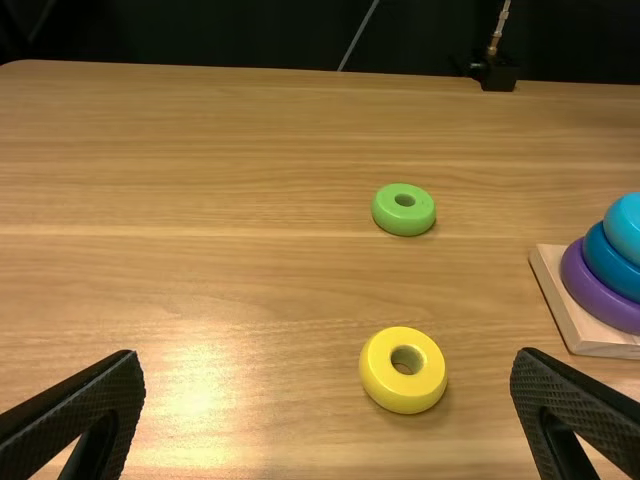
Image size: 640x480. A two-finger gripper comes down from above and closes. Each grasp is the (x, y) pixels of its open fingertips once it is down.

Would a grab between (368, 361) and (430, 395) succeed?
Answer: No

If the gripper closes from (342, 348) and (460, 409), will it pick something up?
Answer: Yes

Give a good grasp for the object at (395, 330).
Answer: [[343, 350], [459, 404]]

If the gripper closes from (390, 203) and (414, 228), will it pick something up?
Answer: No

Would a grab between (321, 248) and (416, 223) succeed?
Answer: No

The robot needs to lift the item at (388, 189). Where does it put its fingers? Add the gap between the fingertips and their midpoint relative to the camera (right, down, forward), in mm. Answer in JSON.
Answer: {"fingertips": [[359, 206], [446, 226]], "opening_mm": 73, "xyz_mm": [66, -18, 327]}

